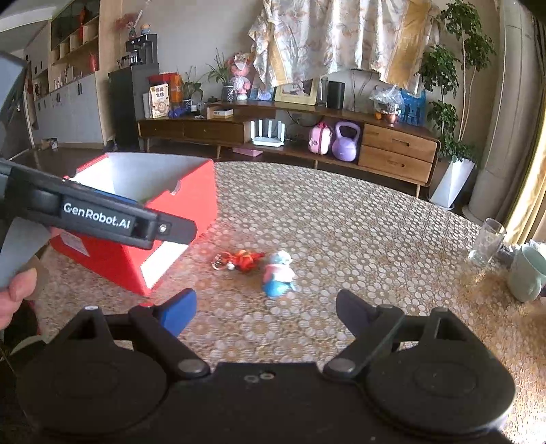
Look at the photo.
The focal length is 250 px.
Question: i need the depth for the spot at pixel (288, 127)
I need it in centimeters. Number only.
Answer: 196.5

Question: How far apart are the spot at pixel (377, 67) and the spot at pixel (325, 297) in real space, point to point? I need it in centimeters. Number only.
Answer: 165.6

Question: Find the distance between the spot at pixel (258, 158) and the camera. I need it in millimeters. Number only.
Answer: 2061

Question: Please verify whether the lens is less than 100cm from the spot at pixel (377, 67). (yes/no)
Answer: No.

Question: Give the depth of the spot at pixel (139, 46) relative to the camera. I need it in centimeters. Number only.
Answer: 182.4

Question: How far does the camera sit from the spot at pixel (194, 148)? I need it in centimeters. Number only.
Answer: 224.5

